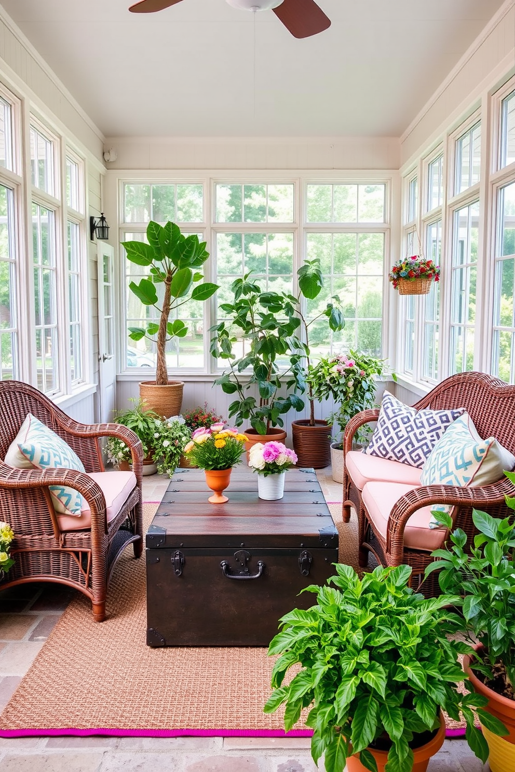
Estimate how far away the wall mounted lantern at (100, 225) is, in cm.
550.4
